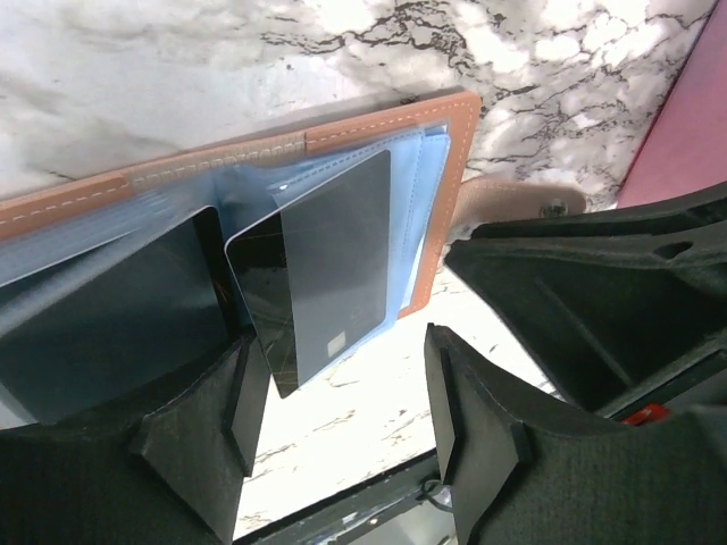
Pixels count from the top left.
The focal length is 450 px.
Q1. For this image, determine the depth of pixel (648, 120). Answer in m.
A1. Roughly 0.223 m.

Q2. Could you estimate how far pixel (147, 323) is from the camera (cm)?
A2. Roughly 10.7 cm.

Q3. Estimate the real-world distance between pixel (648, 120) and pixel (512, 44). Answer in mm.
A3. Roughly 129 mm.

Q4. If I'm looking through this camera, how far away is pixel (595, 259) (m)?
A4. Roughly 0.139 m.

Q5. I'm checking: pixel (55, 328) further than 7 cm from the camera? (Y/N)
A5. Y.

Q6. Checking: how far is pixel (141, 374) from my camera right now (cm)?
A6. Roughly 11.5 cm.

